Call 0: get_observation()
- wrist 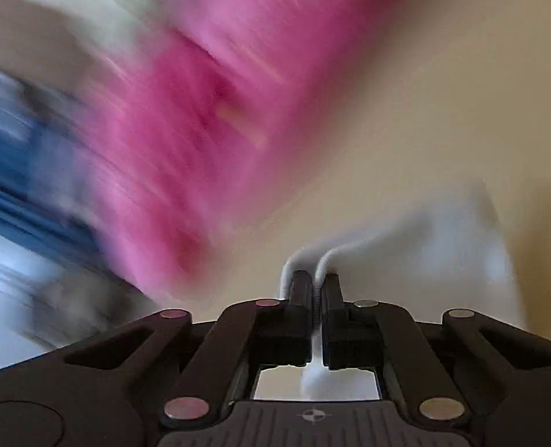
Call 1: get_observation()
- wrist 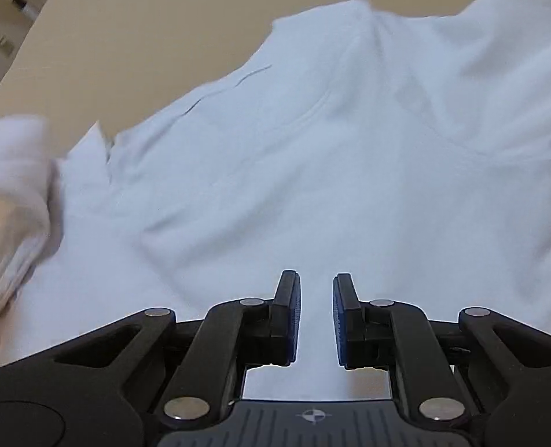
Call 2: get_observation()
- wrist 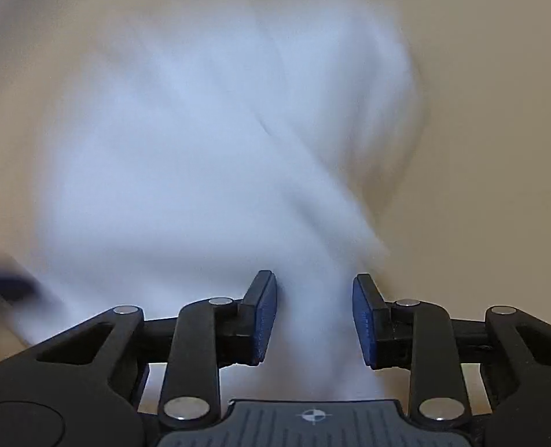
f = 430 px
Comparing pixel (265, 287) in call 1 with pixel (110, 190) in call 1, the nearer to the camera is pixel (265, 287) in call 1.
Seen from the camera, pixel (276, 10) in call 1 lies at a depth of 0.4 meters.
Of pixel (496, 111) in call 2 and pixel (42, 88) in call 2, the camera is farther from pixel (42, 88) in call 2.
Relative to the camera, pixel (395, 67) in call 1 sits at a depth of 0.3 meters.
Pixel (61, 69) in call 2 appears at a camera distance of 0.5 meters.
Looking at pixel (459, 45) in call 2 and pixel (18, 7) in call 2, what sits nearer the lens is pixel (459, 45) in call 2.
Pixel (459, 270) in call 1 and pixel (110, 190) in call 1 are 0.3 meters apart.
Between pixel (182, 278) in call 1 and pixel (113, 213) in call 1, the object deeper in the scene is pixel (113, 213) in call 1.
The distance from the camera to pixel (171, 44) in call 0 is 0.6 meters.
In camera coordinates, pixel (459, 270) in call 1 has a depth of 0.2 meters.
